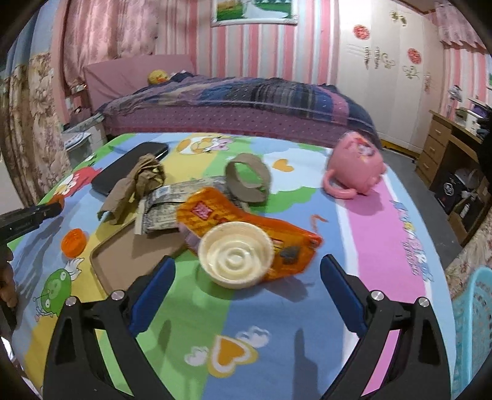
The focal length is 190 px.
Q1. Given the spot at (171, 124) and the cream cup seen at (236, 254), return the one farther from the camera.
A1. Looks like the spot at (171, 124).

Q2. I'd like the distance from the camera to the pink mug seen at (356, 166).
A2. Depth: 0.214 m.

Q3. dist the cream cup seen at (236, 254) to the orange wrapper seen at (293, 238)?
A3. Approximately 0.050 m.

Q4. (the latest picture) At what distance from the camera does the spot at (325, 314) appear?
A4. That's 0.122 m.

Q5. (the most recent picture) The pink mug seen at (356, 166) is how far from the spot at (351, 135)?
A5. Close to 0.046 m.

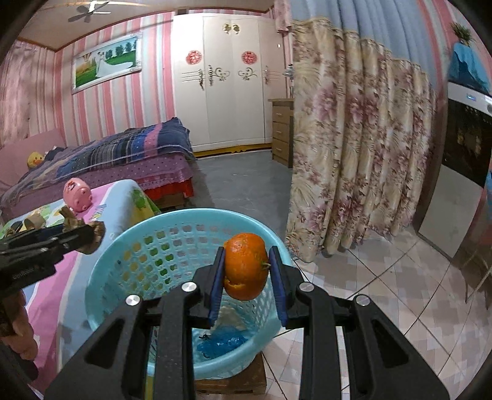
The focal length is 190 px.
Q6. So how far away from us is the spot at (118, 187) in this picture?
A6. 0.439 m or so.

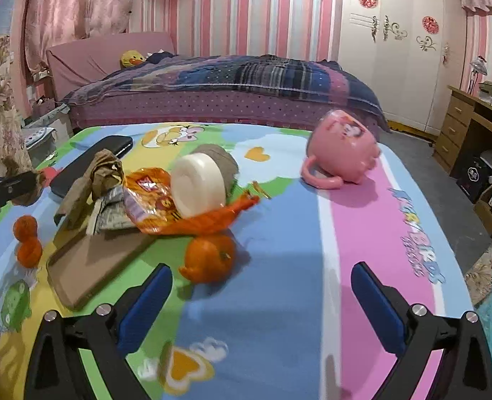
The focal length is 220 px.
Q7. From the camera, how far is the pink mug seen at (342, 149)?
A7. The depth is 0.220 m.

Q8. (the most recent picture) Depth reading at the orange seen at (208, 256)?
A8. Looks like 0.147 m.

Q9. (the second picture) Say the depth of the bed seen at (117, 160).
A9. About 0.942 m from the camera.

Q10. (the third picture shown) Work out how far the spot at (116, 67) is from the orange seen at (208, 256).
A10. My estimate is 2.457 m.

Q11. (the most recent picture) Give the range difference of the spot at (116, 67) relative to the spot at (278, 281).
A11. Roughly 1.520 m.

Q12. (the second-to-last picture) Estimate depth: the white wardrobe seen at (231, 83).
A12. Close to 2.171 m.

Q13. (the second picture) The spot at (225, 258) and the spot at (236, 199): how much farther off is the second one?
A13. 1.310 m behind.

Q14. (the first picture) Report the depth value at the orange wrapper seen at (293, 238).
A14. Close to 0.146 m.

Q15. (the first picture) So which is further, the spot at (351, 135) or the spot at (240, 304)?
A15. The spot at (351, 135) sits farther back.

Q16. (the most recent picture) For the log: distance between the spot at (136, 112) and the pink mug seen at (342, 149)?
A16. 1.236 m or so.

